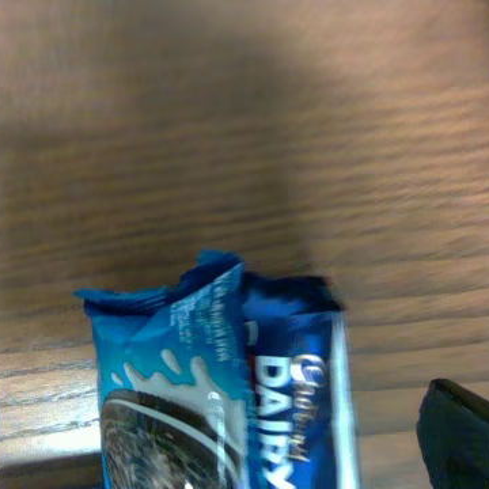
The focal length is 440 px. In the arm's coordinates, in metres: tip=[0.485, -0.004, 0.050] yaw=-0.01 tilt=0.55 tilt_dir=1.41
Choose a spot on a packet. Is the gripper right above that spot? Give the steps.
Packet: at (169, 332)
Spot straight below the gripper: (194, 386)
Offset right in the picture ≈ -0.006 m
Offset up in the picture ≈ 0.014 m
Picture right, in the arm's axes = (cos(yaw), sin(yaw)) = (cos(-0.01), sin(-0.01)) = (1.000, -0.010)
Picture up, in the arm's axes = (-sin(yaw), cos(yaw)) = (0.010, 1.000)
Move = offset right × picture right + offset up × picture up = -0.006 × (1.000, -0.010) + 0.014 × (0.010, 1.000) = (-0.006, 0.014) m
Target = tip + move = (0.485, -0.004) + (-0.006, 0.014) = (0.479, 0.010) m
Distance to move = √((-0.006)² + 0.014²) = 0.015 m
Lined up (within 0.02 m)? 0.015 < 0.02, so yes
